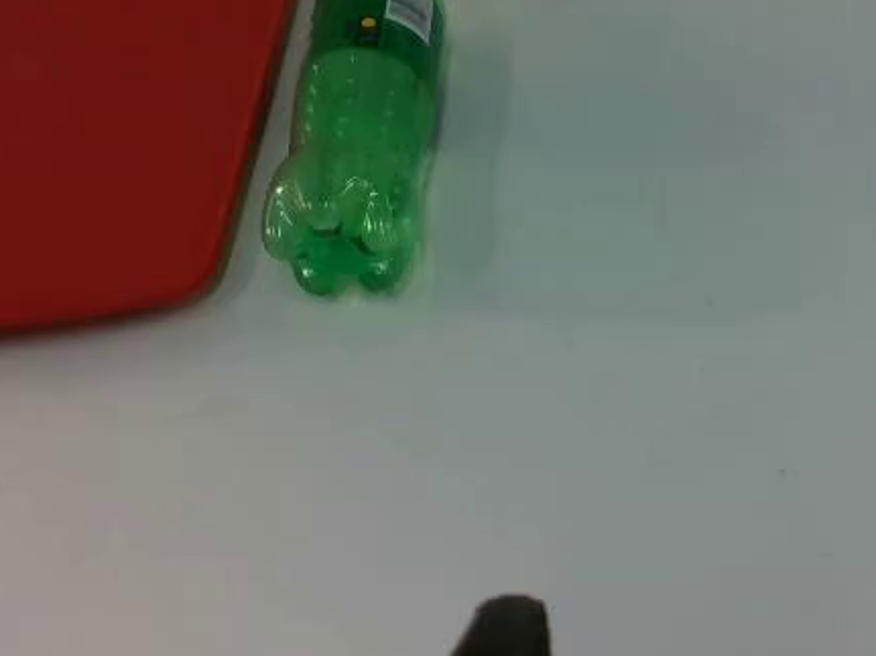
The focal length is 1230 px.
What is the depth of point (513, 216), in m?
0.543
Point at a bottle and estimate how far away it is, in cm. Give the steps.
Position in the image: (342, 220)
Edges: (298, 91), (435, 108)
Apparent size = sqrt((435 - 298)^2 + (108 - 91)^2) = 138 px
Actual size: about 5.8 cm
Distance = focal length * actual size / apparent size = 1230 * 5.8 / 138 = 51.7 cm
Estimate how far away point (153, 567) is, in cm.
43.5
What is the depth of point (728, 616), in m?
0.415
